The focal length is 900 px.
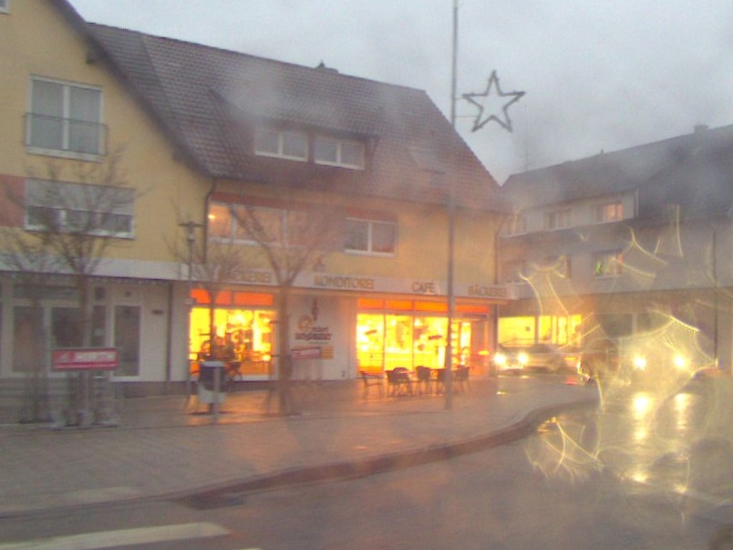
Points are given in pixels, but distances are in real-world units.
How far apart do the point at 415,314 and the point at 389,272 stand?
2594mm

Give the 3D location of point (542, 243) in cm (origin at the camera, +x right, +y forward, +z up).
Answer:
(1014, 5096, 174)

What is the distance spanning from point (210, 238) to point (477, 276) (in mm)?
10558

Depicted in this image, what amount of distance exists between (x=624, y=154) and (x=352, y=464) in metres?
44.6

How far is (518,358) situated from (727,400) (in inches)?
859

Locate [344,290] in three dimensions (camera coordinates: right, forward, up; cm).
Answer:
(-70, 3094, -54)

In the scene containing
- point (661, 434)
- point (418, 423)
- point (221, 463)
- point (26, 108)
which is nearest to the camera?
point (221, 463)

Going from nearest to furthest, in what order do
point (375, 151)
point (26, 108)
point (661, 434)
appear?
1. point (661, 434)
2. point (26, 108)
3. point (375, 151)

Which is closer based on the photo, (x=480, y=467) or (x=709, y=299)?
(x=480, y=467)

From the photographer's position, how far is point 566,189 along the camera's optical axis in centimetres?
4918

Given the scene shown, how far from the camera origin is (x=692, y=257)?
41.8 m

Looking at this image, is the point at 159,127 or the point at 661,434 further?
the point at 159,127

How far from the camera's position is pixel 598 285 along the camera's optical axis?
4697cm

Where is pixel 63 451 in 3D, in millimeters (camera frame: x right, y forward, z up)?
(-3336, 10171, -1897)

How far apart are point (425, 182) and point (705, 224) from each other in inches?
640

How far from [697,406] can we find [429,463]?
351 inches

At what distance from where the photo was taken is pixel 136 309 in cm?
2736

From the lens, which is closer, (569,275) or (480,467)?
(480,467)

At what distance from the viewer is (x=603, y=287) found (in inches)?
1779

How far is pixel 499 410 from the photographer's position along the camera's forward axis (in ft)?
48.5

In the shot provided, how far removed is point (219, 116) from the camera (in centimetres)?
3072

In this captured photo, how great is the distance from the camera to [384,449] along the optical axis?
10.1 m

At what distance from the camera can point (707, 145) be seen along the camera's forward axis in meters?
45.5
